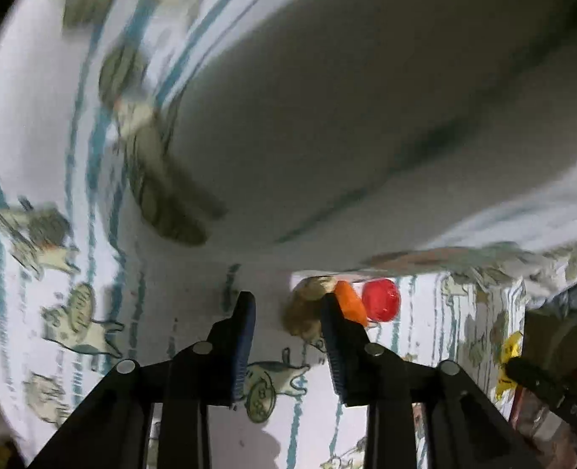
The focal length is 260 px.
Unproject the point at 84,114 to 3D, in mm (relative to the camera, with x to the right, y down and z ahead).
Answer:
(-56, -33, 49)

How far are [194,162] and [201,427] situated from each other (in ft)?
0.20

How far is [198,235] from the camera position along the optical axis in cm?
5.5

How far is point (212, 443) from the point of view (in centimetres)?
10.3

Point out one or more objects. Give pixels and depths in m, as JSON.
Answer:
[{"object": "orange cap", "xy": [352, 304], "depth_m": 0.140}, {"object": "red cap", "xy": [381, 300], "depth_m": 0.162}]

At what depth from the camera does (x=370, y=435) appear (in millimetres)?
47

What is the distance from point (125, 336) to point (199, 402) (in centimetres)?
7.9

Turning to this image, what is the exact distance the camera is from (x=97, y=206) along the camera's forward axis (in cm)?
7.7

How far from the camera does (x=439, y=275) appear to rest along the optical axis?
197mm

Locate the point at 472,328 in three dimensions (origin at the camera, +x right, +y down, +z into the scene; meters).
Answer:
(0.193, 0.098, 0.207)

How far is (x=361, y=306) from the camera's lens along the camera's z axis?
0.475 feet

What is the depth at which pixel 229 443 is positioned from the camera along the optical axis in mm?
107

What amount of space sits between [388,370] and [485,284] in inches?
6.55

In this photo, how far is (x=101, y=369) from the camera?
0.09 metres

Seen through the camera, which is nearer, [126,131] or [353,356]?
[126,131]

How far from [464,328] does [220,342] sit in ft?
0.78

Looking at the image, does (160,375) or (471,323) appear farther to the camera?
(471,323)

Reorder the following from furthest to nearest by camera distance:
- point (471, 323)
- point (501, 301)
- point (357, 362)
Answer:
point (501, 301) → point (471, 323) → point (357, 362)
